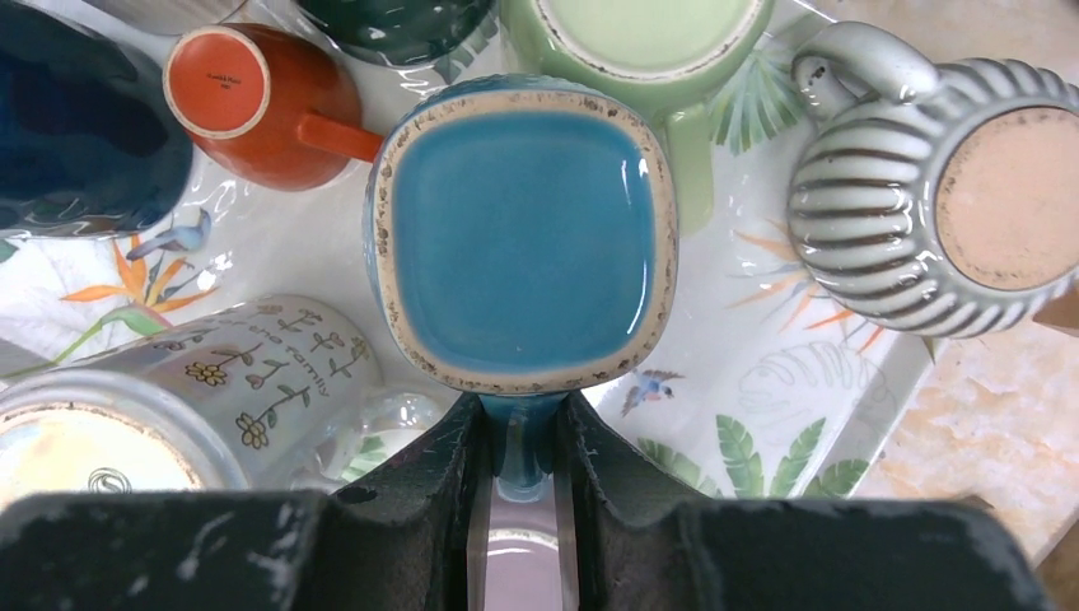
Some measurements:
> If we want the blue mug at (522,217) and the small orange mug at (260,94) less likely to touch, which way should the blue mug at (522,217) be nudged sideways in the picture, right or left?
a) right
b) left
a
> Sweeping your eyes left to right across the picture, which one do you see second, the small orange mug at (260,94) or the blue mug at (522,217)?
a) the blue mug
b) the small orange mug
a
